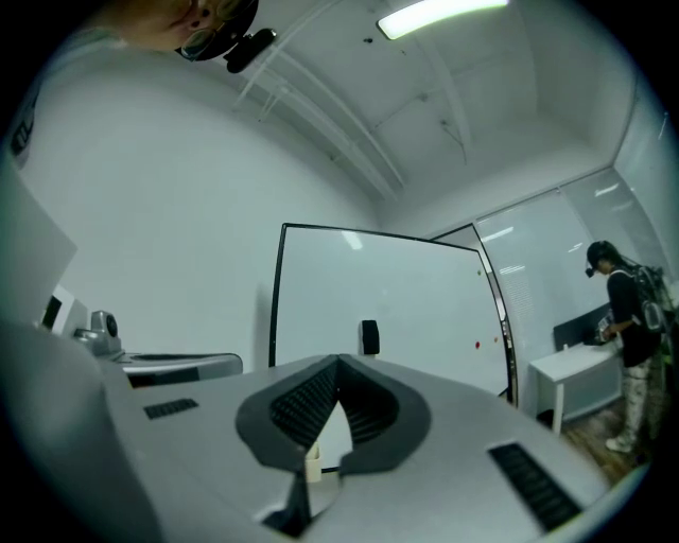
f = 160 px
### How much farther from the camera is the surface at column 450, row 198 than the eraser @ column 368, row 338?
1.39 meters

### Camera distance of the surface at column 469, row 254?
0.85 meters

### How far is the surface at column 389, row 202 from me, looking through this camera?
2.59 meters

